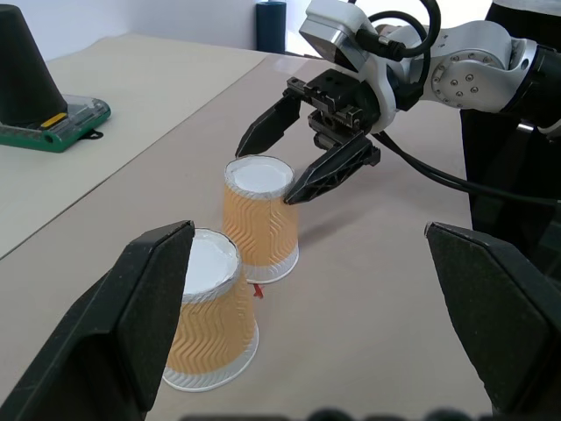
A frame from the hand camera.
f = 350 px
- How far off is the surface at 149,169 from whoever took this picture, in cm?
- 40.1 cm
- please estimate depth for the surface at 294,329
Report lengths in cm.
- 24.7 cm
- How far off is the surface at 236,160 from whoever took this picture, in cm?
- 26.2 cm
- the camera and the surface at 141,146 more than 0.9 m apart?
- no
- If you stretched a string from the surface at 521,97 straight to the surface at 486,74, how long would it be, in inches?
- 1.4 in
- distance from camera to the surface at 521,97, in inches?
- 10.7 in
